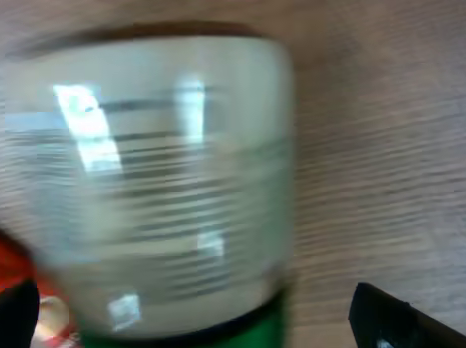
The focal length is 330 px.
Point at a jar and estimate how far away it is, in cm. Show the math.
Position in the image: (158, 180)
Endpoints: (141, 25), (171, 335)
Apparent span = √((171 − 141)² + (335 − 25)²) = 311 px
Real span ≈ 12.5 cm
Depth = focal length × real span / apparent span = 330 × 12.5 / 311 = 13.3 cm
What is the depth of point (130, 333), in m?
0.140
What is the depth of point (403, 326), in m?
0.072
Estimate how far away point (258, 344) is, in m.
0.136
